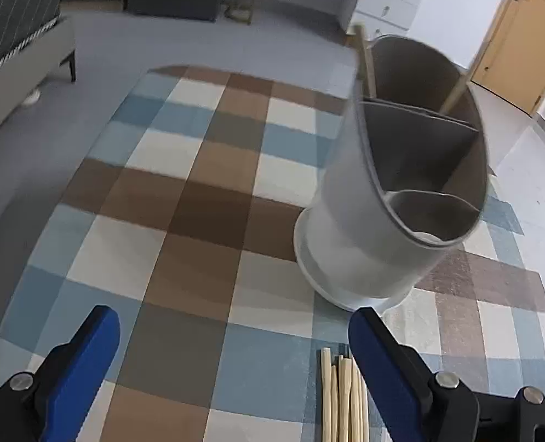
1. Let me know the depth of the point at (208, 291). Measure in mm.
The depth is 239 millimeters.
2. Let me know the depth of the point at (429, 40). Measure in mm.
The depth is 2001 millimeters.
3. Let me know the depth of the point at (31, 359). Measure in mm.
The depth is 168 millimeters.
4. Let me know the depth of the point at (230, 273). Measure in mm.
The depth is 253 millimeters.
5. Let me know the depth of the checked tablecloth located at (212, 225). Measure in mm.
The depth is 278 millimeters.
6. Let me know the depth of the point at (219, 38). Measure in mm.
The depth is 1381 millimeters.
